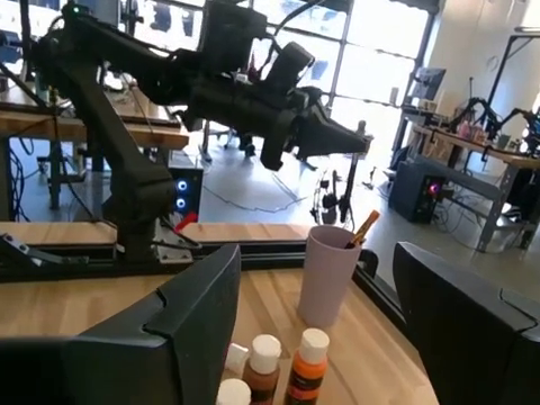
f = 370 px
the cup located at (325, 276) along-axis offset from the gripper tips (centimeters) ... 33
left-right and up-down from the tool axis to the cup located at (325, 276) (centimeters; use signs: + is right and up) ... [4, -22]
